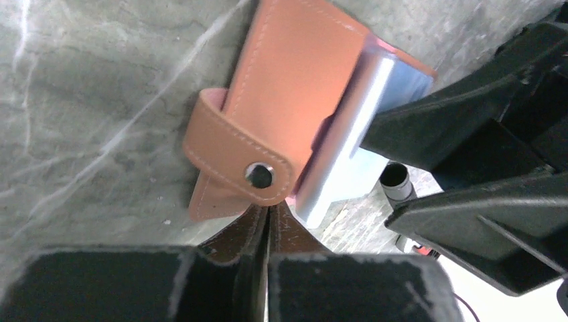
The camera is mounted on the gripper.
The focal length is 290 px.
**Question:** How far is the card holder at column 257, row 120 in front of your fingers, counting only the gripper's forward direction?
**Answer:** 0.5 cm

